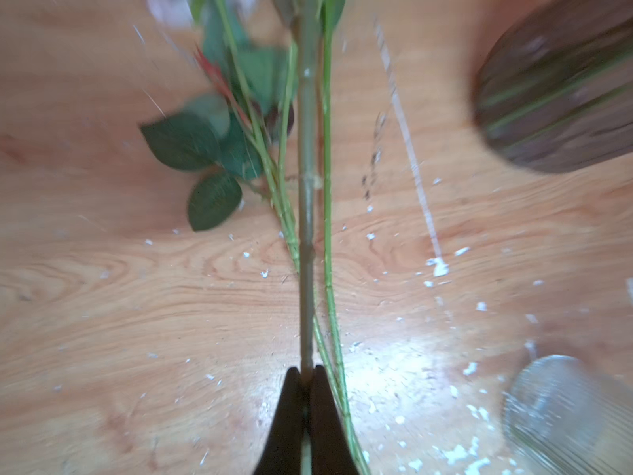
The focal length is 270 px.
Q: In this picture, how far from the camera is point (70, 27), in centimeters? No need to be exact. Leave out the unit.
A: 16
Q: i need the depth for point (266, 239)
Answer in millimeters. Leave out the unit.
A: 183
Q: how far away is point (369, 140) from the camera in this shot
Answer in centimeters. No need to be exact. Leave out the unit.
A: 19
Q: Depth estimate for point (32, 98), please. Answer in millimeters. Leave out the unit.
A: 156
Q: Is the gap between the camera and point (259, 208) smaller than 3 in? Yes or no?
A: No
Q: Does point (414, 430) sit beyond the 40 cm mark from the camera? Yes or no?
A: No
